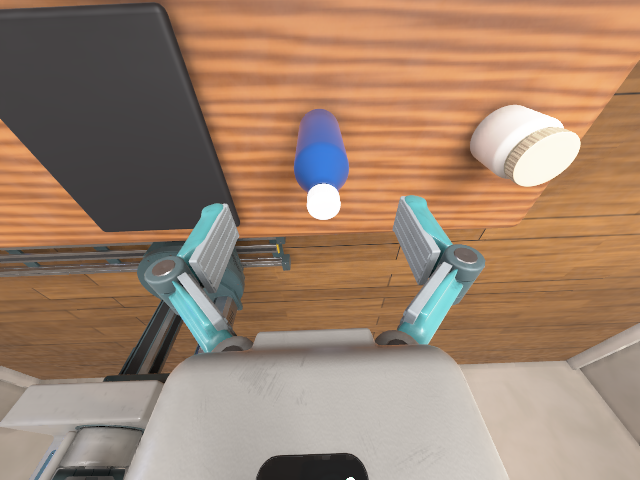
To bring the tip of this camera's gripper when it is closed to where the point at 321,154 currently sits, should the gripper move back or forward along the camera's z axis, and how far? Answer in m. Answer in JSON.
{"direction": "forward", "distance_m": 0.103}

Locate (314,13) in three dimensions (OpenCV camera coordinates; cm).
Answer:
(-0.7, -28.1, 28.1)

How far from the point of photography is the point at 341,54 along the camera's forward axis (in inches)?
12.14

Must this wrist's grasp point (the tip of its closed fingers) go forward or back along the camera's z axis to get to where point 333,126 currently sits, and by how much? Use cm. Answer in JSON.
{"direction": "forward", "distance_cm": 16.6}

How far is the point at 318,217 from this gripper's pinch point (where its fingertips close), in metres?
0.09

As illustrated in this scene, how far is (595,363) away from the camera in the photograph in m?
2.29

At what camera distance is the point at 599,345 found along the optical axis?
218.5 centimetres

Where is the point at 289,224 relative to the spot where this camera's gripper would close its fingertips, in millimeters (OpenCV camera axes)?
(-66, -21, 374)

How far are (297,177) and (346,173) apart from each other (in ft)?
0.18

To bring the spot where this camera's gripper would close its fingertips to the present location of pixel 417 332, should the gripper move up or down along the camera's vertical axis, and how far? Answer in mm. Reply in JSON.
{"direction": "down", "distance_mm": 46}

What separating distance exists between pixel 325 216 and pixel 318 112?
199 mm

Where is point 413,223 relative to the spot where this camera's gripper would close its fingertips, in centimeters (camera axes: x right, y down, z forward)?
(4.9, 0.6, -2.4)

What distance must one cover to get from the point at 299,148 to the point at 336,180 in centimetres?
6.6

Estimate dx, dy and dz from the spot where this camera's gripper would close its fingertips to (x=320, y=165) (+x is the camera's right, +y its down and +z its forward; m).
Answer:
(0.004, -0.063, 0.098)

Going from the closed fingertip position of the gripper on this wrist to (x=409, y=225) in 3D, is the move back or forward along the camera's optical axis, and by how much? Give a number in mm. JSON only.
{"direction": "back", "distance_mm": 21}

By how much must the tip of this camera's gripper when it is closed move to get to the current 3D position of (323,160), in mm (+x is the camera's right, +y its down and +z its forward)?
(7, -69, 101)

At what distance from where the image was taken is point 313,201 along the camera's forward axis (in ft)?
0.69

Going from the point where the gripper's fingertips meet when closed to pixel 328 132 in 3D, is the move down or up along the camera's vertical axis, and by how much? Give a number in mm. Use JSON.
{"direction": "up", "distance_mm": 115}

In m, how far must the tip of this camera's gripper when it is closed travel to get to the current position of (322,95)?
0.29

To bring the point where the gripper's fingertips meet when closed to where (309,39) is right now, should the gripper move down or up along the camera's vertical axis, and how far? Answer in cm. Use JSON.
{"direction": "up", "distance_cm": 24.9}
